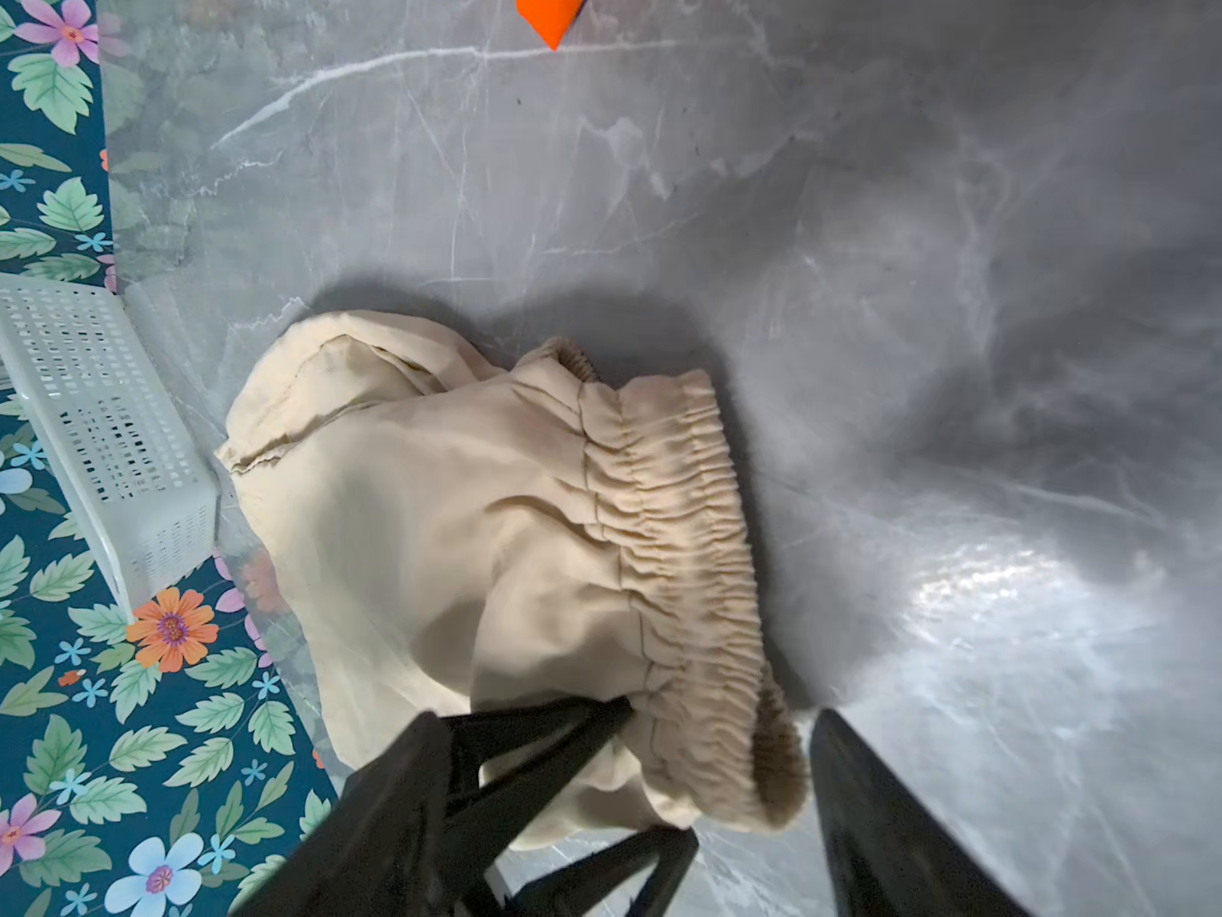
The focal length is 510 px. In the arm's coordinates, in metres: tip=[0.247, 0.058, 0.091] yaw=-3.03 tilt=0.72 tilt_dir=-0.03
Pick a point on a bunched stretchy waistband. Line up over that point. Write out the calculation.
Bunched stretchy waistband: pixel (682, 555)
Spot straight below the gripper: (794, 547)
Offset right in the image ≈ -0.025 m
Offset up in the image ≈ -0.003 m
Image right, in the arm's axes = (cos(yaw), sin(yaw)) = (cos(-3.03), sin(-3.03)) = (-0.994, -0.111)
Image up, in the arm's axes = (-sin(yaw), cos(yaw)) = (0.111, -0.994)
Move = offset right × image right + offset up × image up = -0.025 × (-0.994, -0.111) + (-0.003) × (0.111, -0.994) = (0.025, 0.006) m
Target = tip + move = (0.247, 0.058) + (0.025, 0.006) = (0.272, 0.064) m
Length of the move = √(0.025² + 0.006²) = 0.026 m
Lined up already (within 0.02 m)? 0.026 ≥ 0.02, so no
